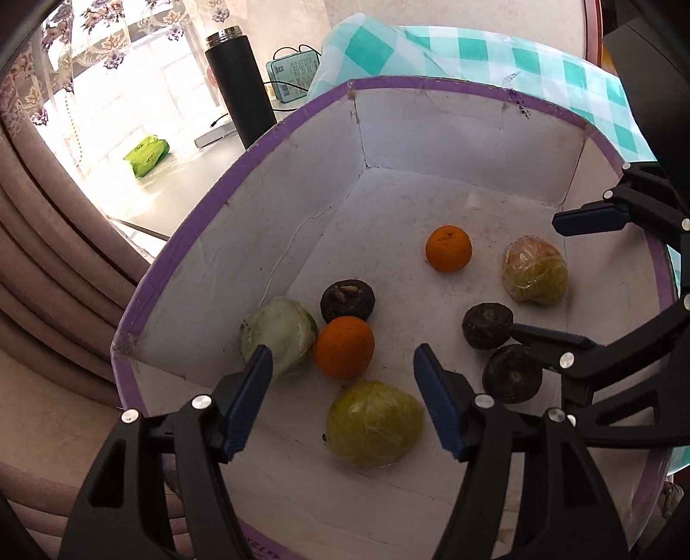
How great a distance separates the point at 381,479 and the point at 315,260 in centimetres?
19.3

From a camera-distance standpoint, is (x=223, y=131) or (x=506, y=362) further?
(x=223, y=131)

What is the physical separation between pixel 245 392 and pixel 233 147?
495 millimetres

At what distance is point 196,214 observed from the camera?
0.454 ft

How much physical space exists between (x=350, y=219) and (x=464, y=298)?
138 mm

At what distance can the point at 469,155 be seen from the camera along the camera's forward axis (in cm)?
23.9

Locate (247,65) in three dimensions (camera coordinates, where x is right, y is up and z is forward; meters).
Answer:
(-0.138, 0.310, 0.264)

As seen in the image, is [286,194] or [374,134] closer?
[286,194]

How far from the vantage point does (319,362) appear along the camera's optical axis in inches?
6.44

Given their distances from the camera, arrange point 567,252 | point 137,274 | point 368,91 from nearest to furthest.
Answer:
1. point 567,252
2. point 368,91
3. point 137,274

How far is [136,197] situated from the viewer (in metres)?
0.444

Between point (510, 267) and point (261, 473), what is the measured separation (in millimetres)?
248

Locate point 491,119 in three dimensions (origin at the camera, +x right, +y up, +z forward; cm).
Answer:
(14.6, 16.3, 19.6)

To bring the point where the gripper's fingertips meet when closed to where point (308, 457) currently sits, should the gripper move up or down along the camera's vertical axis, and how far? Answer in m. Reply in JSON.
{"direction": "down", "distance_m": 0.087}

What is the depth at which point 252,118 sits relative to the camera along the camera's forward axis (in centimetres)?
32.8

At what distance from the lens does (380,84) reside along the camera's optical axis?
8.29 inches

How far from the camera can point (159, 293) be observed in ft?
0.404

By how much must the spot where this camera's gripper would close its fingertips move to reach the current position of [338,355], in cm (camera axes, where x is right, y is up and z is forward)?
(-0.3, -1.0, 3.0)

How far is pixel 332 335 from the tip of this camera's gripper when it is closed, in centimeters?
3.6

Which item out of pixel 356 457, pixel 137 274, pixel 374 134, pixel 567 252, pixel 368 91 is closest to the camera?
pixel 356 457

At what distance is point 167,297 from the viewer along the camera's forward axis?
0.129 metres

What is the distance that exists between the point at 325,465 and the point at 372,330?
0.107 metres

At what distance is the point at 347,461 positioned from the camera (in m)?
0.142

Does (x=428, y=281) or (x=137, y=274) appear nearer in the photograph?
(x=428, y=281)

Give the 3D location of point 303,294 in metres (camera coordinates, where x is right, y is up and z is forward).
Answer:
(-0.035, -0.010, 0.231)

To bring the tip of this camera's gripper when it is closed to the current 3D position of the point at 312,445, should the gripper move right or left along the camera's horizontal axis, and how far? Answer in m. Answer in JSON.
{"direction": "left", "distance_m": 0.022}

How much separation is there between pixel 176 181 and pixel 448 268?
49.8 centimetres
